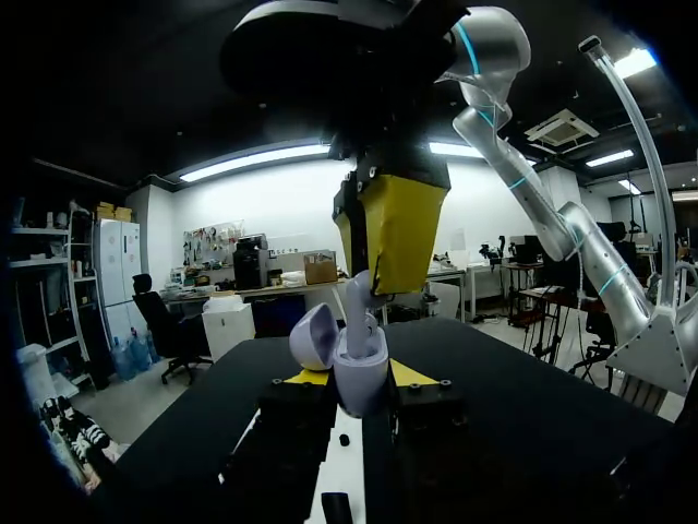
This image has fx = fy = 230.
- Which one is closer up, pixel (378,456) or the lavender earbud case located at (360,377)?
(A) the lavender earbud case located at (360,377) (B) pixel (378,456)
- A
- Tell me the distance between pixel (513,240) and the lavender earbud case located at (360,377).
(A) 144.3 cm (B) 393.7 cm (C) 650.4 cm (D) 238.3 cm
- B
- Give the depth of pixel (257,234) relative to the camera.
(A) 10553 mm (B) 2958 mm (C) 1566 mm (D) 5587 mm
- B
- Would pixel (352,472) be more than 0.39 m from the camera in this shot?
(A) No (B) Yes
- A
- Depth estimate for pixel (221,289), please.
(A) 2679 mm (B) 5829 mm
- A
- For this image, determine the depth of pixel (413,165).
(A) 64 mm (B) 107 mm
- A
